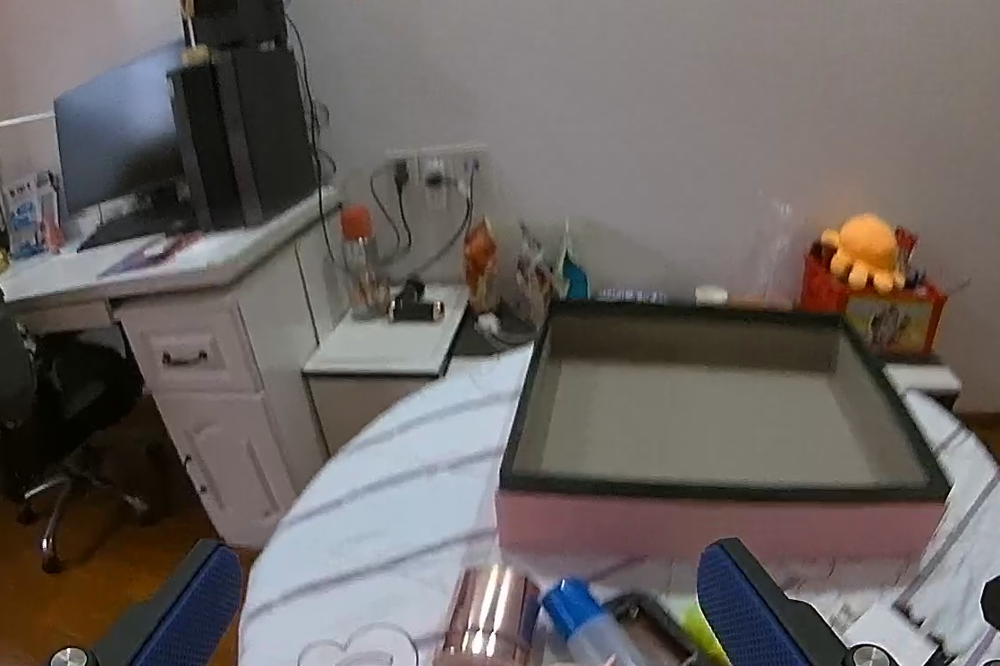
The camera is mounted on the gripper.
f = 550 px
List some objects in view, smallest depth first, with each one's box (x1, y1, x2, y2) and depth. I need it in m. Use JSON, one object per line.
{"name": "pink open box", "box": [496, 301, 949, 560], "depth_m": 0.388}
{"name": "orange octopus plush", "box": [820, 214, 905, 293], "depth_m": 0.912}
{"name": "red box", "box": [799, 242, 946, 357], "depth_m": 0.932}
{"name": "black computer monitor", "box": [54, 42, 184, 215], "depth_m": 1.114}

